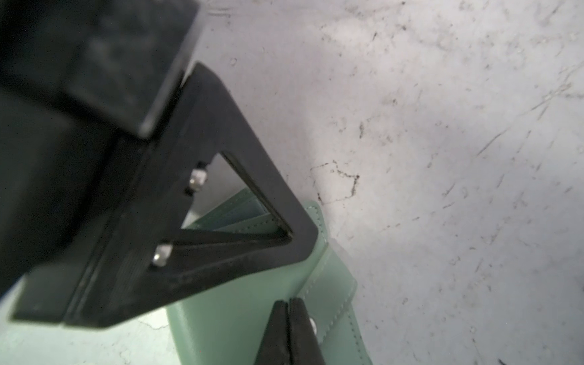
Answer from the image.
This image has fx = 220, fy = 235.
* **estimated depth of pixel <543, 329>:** 11.2 cm.
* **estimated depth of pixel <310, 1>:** 12.8 cm.
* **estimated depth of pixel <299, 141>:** 12.0 cm.
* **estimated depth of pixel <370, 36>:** 12.6 cm.
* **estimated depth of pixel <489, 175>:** 11.9 cm.
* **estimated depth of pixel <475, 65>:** 12.5 cm.
